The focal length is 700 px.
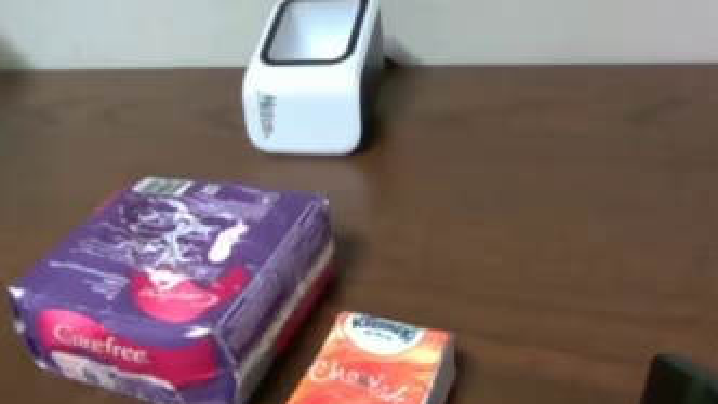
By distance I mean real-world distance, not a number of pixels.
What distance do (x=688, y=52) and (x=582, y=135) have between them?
0.471 ft

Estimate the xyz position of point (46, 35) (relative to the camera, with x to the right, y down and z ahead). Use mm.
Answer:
(-345, -184, 733)

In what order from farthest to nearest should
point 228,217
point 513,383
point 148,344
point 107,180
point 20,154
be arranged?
point 20,154 > point 107,180 > point 228,217 > point 513,383 > point 148,344

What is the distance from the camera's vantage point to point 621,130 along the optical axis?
49.6cm

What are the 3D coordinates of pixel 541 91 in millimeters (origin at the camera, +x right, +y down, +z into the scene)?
(138, -85, 557)

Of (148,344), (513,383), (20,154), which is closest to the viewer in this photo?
(148,344)

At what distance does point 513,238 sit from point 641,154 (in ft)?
0.392

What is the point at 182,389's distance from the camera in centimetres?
30.2

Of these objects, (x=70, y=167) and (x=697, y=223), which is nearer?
(x=697, y=223)

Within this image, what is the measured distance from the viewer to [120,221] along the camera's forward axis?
1.171 feet

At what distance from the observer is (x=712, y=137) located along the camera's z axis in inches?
18.69

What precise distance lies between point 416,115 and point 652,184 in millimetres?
180

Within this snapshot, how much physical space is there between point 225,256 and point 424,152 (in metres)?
0.214

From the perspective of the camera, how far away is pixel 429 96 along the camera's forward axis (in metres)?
0.574

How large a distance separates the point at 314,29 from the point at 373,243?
7.31 inches

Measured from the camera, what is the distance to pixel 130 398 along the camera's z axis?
1.082 feet

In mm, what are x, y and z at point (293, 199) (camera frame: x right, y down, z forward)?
(-35, -1, 361)

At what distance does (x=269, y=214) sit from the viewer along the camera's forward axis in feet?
1.151

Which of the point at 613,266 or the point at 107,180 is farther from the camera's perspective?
the point at 107,180

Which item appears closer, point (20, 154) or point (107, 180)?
point (107, 180)

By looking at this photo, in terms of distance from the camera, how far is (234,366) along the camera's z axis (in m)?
0.294

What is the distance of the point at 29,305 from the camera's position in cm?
31.9

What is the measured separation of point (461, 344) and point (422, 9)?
352 millimetres
